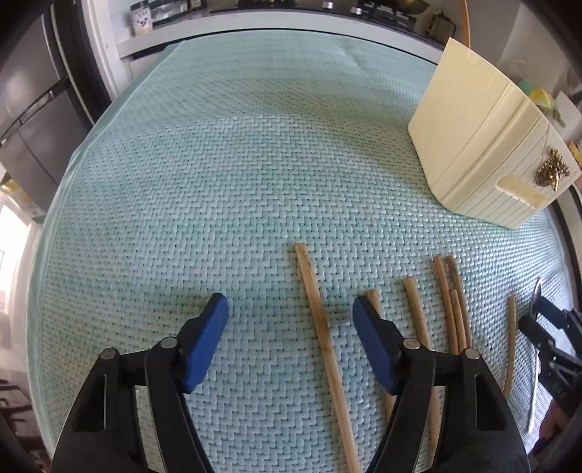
[request] Which has the lower depth value, the point at (401,411) or the point at (386,170)?
[reply] The point at (401,411)
[request] What distance is the point at (149,107) from the camera at?
[reply] 199 millimeters
[request] Now find how far the point at (162,337) is from the point at (149,107).
[reply] 257 millimeters
[request] Is the point at (339,209) out past 74 millimeters from the camera? Return a boolean.
[reply] True
[request] The point at (449,308) and the point at (339,209): distance?
[reply] 106 millimeters
[request] For this photo, is the point at (152,122) or the point at (162,337) closer to the camera?
[reply] The point at (162,337)
[request] Estimate the camera's range to the point at (449,308).
[reply] 120 millimeters
